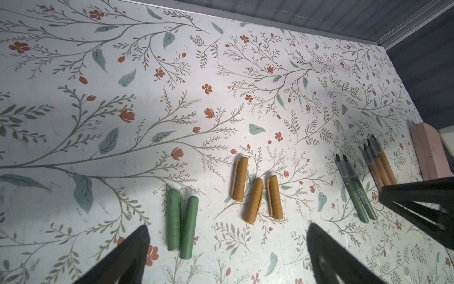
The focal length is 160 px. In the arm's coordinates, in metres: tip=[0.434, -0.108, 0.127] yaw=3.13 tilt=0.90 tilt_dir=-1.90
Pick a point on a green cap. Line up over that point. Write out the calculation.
Green cap: at (186, 245)
Where the gripper would land: (196, 221)
Error right in the picture ~ -0.009 m
Error up in the picture ~ -0.021 m
Picture right, in the arm's axes = (cos(yaw), sin(yaw)) = (cos(3.13), sin(3.13)) = (-1.000, 0.012)
Picture up, in the arm's axes = (-sin(yaw), cos(yaw)) = (-0.012, -1.000)
Move = error right * picture right + error up * picture up = -0.009 * (-1.000, 0.012) + (-0.021) * (-0.012, -1.000) = (0.009, 0.021) m
New position = tip + move = (0.434, -0.108) + (0.009, 0.021) = (0.443, -0.087) m
Length of the move = sqrt(0.009**2 + 0.021**2) = 0.023 m
Lined up before the move (within 0.02 m)? 0.023 >= 0.02, so no
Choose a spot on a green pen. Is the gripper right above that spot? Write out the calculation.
Green pen: at (350, 170)
Where the gripper would land: (196, 221)
Error right in the picture ~ 0.288 m
Error up in the picture ~ 0.072 m
Picture right, in the arm's axes = (cos(yaw), sin(yaw)) = (cos(3.13), sin(3.13)) = (-1.000, 0.012)
Picture up, in the arm's axes = (-sin(yaw), cos(yaw)) = (-0.012, -1.000)
Move = error right * picture right + error up * picture up = 0.288 * (-1.000, 0.012) + 0.072 * (-0.012, -1.000) = (-0.289, -0.069) m
New position = tip + move = (0.434, -0.108) + (-0.289, -0.069) = (0.145, -0.177) m
Length of the move = sqrt((-0.289)**2 + (-0.069)**2) = 0.297 m
Lined up (within 0.02 m)? 0.297 >= 0.02, so no
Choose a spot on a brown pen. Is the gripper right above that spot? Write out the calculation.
Brown pen: at (382, 155)
Where the gripper would land: (196, 221)
Error right in the picture ~ 0.410 m
Error up in the picture ~ 0.114 m
Picture right, in the arm's axes = (cos(yaw), sin(yaw)) = (cos(3.13), sin(3.13)) = (-1.000, 0.012)
Picture up, in the arm's axes = (-sin(yaw), cos(yaw)) = (-0.012, -1.000)
Move = error right * picture right + error up * picture up = 0.410 * (-1.000, 0.012) + 0.114 * (-0.012, -1.000) = (-0.411, -0.109) m
New position = tip + move = (0.434, -0.108) + (-0.411, -0.109) = (0.023, -0.217) m
Length of the move = sqrt((-0.411)**2 + (-0.109)**2) = 0.425 m
Lined up (within 0.02 m)? 0.425 >= 0.02, so no
